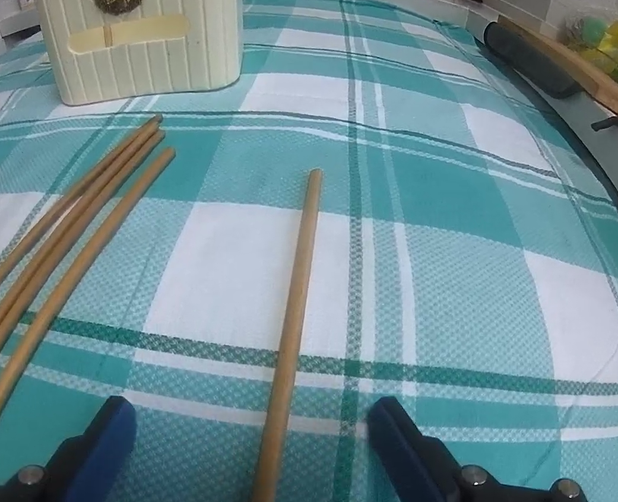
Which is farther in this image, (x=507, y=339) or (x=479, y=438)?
(x=507, y=339)

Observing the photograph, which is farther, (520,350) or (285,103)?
(285,103)

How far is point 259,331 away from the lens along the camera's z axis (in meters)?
0.13

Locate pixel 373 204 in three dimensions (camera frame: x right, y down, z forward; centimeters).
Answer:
(3.3, -2.4, 18.5)

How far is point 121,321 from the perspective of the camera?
0.12 metres

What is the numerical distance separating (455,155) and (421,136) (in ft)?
0.09

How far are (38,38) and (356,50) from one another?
0.58 m

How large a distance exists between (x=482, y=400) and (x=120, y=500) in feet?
0.44

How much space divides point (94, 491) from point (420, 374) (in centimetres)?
11.4

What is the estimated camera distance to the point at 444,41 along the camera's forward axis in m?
0.48

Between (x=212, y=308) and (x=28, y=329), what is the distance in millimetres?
79

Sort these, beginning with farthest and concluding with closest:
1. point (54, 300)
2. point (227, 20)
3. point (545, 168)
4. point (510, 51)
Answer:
point (510, 51), point (545, 168), point (227, 20), point (54, 300)

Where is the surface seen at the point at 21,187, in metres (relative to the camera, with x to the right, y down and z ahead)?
(-0.174, -0.047, 0.173)

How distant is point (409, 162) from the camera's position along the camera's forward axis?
0.22 metres

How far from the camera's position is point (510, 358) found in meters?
0.13

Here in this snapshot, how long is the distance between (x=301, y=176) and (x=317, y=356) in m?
0.10

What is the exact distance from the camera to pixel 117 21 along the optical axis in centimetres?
20.0

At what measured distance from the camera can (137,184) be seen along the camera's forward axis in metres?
0.17

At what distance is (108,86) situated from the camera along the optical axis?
23.8 centimetres

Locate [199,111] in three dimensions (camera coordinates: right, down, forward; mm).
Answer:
(-73, -101, 237)

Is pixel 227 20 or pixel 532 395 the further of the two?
pixel 227 20

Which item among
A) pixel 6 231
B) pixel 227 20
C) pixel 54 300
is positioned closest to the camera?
pixel 54 300

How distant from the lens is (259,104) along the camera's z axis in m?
0.25
